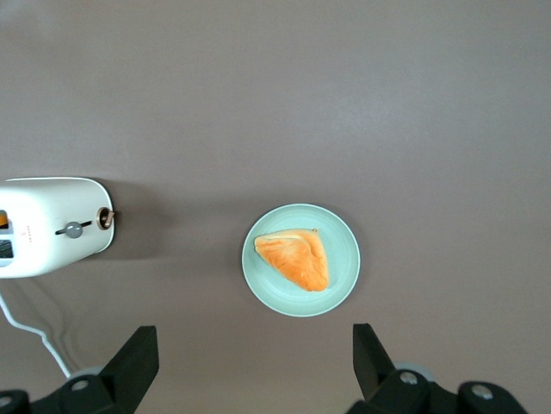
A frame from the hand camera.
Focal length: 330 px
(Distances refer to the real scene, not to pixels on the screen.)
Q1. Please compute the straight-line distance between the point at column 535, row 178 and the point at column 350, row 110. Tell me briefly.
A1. Roughly 317 millimetres.

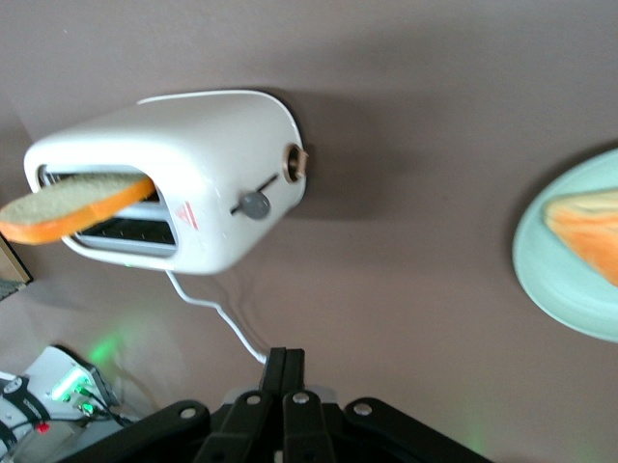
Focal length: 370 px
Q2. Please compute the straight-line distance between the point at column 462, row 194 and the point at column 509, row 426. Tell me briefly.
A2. Roughly 347 millimetres.

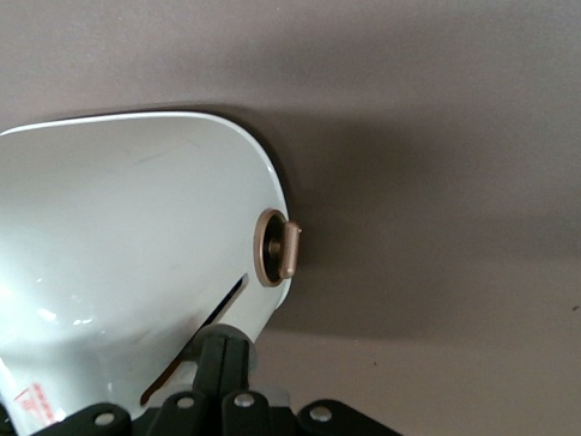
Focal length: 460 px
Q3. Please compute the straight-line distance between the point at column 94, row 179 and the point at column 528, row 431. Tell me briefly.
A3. Roughly 278 millimetres.

